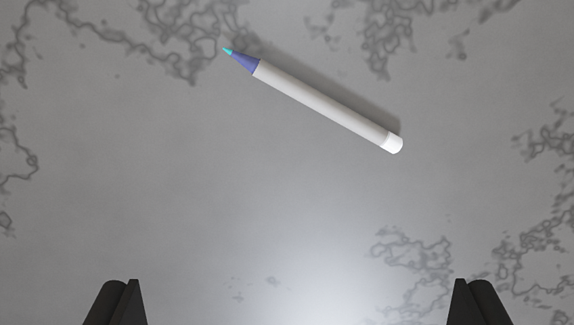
- farther from camera: the pen seen at (318, 101) than pixel (195, 246)?
= Nope.
- Pixel (557, 28) is how far from the camera (cm)? Number only.
= 20.3
- Give the depth of pixel (480, 20) relative to the camera. In cm, please. Number only.
= 20.1
- Estimate how far from the lens pixel (70, 226) is. In cm, please. Number only.
= 24.9
- Verify: pixel (116, 261) has smaller depth from the camera than pixel (503, 85).
= Nope.
- i need the depth for pixel (476, 202)
In cm, please. Number only.
= 24.4
